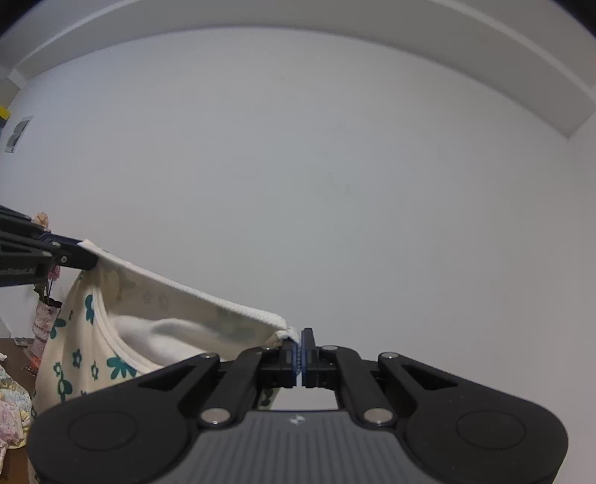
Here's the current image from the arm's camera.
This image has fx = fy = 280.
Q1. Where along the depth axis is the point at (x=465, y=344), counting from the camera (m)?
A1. The camera is 0.699 m from the point at (x=465, y=344).

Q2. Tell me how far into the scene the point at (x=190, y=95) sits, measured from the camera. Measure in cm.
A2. Somewhere near 91.9 cm.

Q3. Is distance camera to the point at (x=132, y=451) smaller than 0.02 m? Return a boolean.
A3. False

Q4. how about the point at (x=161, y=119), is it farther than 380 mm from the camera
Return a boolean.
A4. True

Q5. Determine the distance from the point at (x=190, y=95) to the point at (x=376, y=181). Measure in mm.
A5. ~833 mm

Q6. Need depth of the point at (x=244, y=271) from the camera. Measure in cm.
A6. I'd estimate 79.5 cm.

